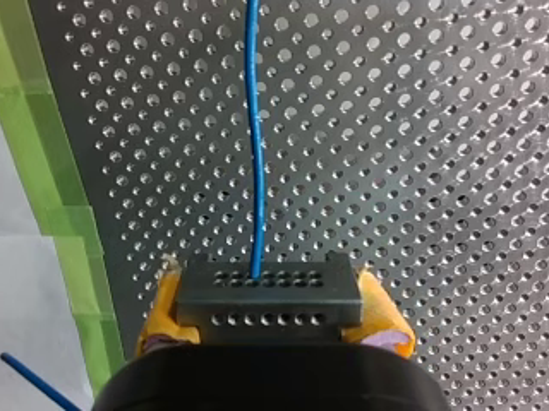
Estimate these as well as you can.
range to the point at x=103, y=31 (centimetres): 36.3
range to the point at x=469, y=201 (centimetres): 39.3
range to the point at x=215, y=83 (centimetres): 37.1
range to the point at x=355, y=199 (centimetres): 40.0
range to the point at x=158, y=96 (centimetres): 37.9
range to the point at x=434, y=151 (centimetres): 38.0
